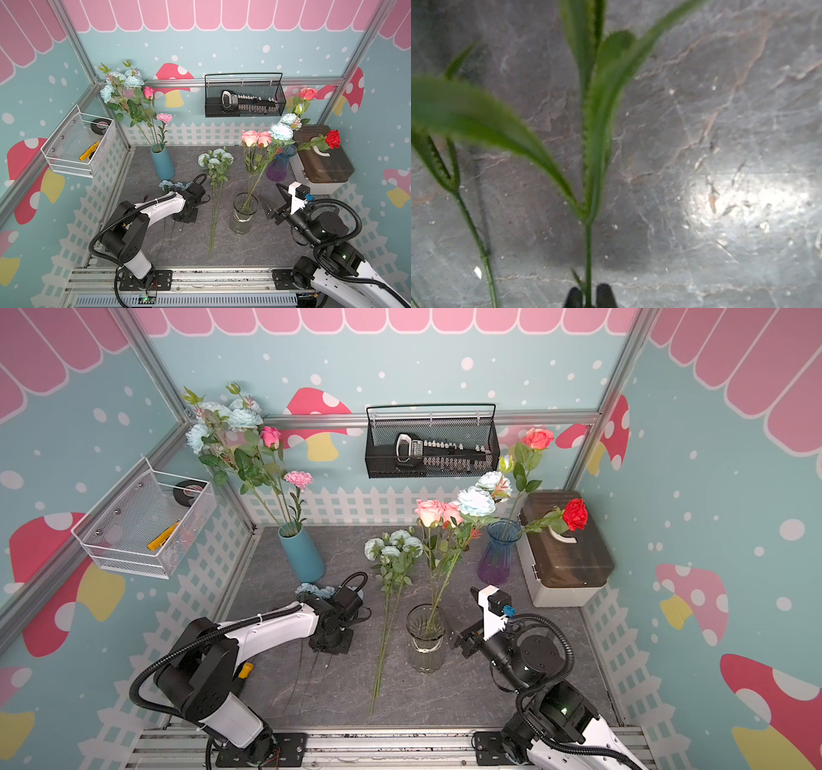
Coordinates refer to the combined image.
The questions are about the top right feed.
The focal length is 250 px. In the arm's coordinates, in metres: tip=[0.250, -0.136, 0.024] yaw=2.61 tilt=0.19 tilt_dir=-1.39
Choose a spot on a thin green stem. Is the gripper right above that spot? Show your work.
Thin green stem: pixel (588, 254)
Where the gripper would land: (592, 274)
Gap right in the image: about -0.001 m
Gap up in the image: about 0.010 m
Image right, in the arm's axes = (cos(yaw), sin(yaw)) = (cos(2.61), sin(2.61)) = (-0.862, 0.507)
Image up, in the arm's axes = (-sin(yaw), cos(yaw)) = (-0.507, -0.862)
Move = gap right * image right + gap up * image up = -0.001 * (-0.862, 0.507) + 0.010 * (-0.507, -0.862) = (-0.004, -0.009) m
Target = tip + move = (0.250, -0.136) + (-0.004, -0.009) = (0.246, -0.145) m
Length of the move = sqrt((-0.004)^2 + (-0.009)^2) = 0.010 m
Lined up (within 0.02 m)? 0.010 < 0.02, so yes
